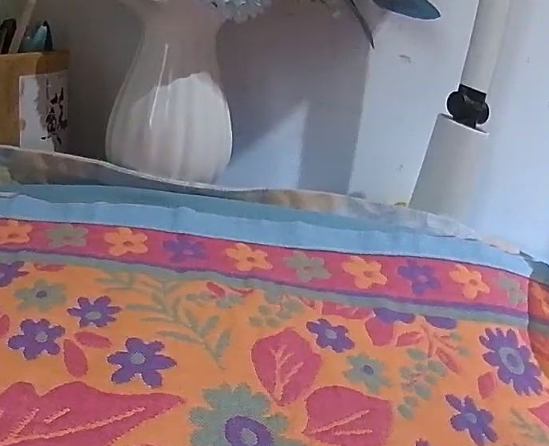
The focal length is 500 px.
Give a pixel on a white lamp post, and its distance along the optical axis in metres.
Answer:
[469,75], 0.378 metres

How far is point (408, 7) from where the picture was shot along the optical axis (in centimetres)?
38.2

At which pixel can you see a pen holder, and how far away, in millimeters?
(5, 99), 318 millimeters

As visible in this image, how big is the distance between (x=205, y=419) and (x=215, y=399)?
12mm

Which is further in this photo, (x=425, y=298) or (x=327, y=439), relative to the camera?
(x=425, y=298)

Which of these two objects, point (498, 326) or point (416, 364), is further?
point (498, 326)

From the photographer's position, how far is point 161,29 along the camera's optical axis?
0.327m

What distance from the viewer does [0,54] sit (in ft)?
1.069

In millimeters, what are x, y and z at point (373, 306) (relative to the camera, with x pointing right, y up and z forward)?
(60, -48, 293)

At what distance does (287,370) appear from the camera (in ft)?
0.731

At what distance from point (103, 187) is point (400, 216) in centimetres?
22.9

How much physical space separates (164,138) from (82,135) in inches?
4.38

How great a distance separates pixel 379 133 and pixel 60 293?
1.087 ft

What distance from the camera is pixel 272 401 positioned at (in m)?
0.201

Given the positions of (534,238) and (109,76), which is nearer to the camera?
(109,76)

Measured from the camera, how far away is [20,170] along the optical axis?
1.103ft

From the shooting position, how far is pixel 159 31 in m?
0.328

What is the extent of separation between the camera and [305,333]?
253 mm

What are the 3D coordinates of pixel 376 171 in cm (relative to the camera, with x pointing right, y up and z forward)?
(9.9, 5.4, 47.8)
